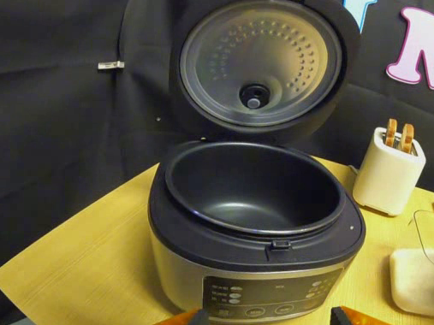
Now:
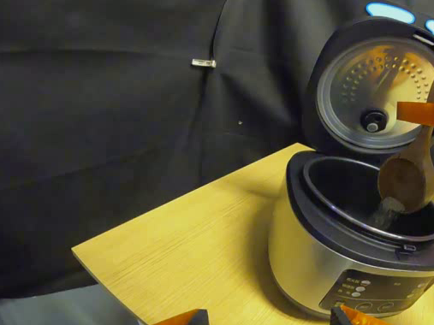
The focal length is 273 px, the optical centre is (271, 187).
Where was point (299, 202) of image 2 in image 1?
[154, 209]
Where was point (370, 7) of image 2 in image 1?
out of view
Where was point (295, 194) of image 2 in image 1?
[153, 200]
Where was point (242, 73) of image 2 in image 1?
[152, 68]
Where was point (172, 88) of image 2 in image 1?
[81, 97]
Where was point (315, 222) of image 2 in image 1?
[169, 231]
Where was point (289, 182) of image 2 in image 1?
[153, 185]
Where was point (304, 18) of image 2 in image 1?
hidden
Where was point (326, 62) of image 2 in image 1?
[184, 40]
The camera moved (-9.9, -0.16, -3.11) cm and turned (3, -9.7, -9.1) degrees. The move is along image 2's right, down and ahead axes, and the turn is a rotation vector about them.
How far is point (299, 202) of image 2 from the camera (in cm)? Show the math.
Match in image 1: (154, 209)
Lens distortion: too large to triangulate
Depth: about 28.6 cm
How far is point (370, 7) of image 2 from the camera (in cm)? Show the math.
Match in image 1: out of view, so can't triangulate
Depth: about 68.3 cm
